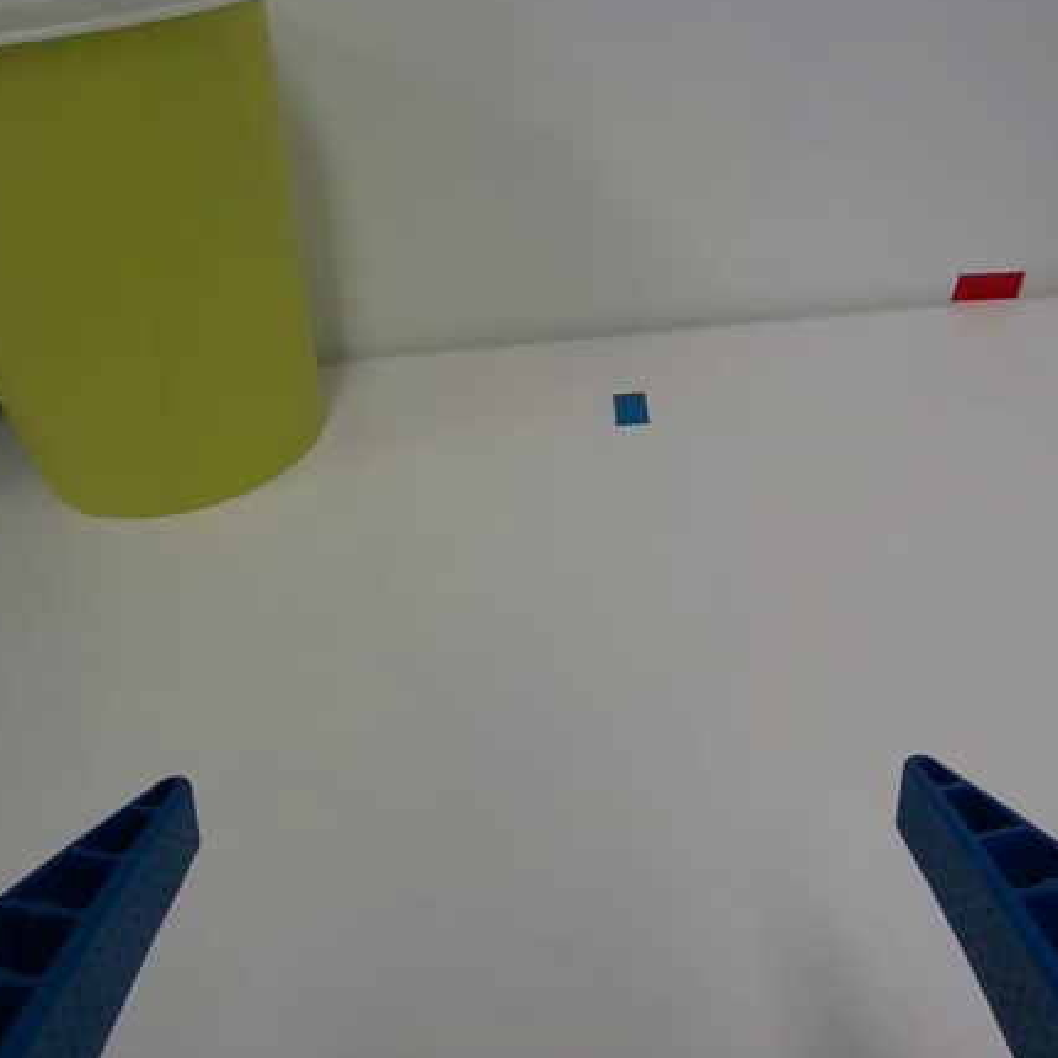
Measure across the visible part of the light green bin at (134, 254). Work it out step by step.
Real span ≈ 28.2 cm
Edges: (91, 1), (164, 515)
Span in pixels = √((164 - 91)² + (515 - 1)²) = 519 px
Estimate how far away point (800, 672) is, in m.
0.37
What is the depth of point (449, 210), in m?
0.59
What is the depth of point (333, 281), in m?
0.62
